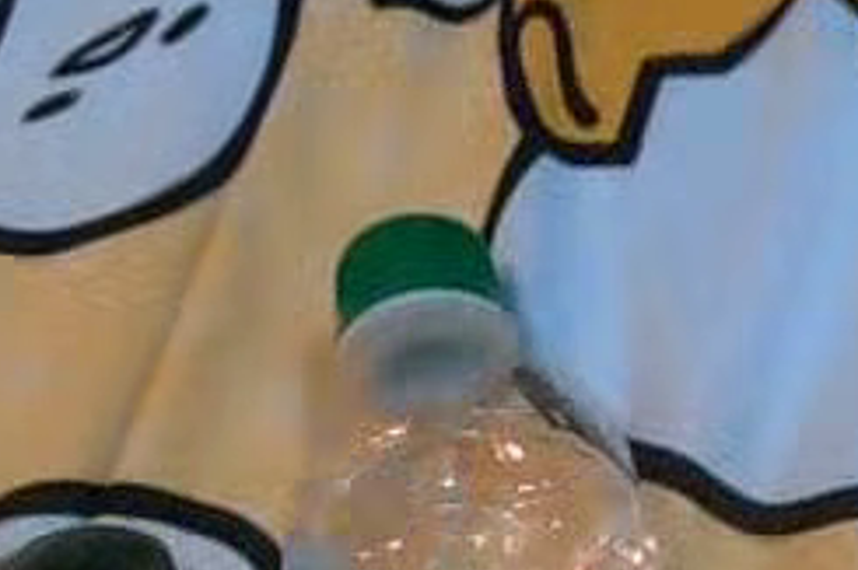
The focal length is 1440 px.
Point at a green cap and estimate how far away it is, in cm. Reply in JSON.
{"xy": [404, 253], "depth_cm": 24.8}
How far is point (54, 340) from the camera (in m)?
0.259
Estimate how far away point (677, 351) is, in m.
0.241
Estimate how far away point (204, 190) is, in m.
0.277
